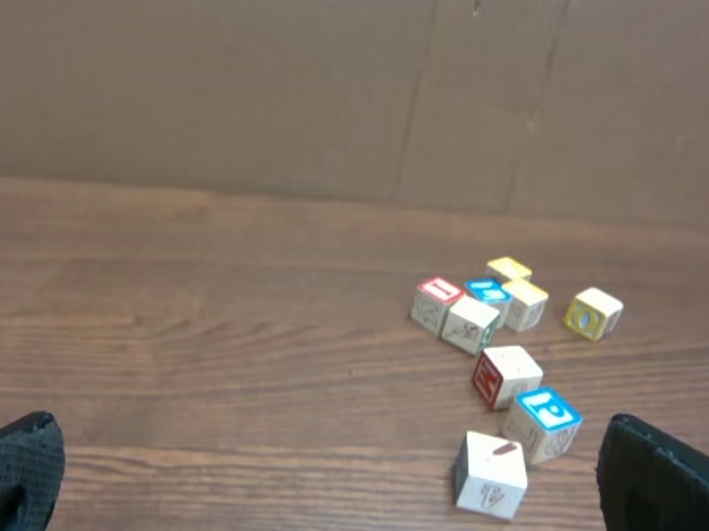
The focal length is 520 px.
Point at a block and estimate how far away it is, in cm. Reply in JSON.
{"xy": [545, 419], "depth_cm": 29.9}
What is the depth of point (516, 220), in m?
0.633
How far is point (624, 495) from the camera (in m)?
0.078
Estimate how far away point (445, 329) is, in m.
0.402
